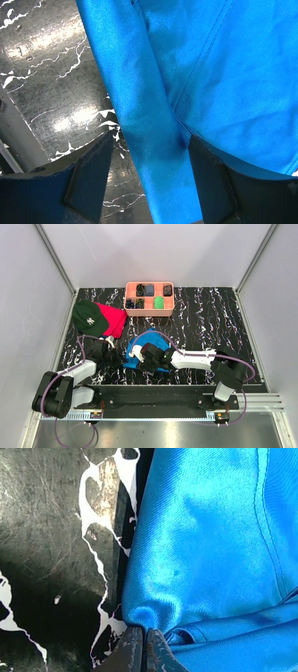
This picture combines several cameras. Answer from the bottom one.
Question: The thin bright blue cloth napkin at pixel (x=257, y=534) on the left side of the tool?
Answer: nope

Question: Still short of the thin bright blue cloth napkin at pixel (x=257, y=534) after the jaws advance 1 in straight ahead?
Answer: yep

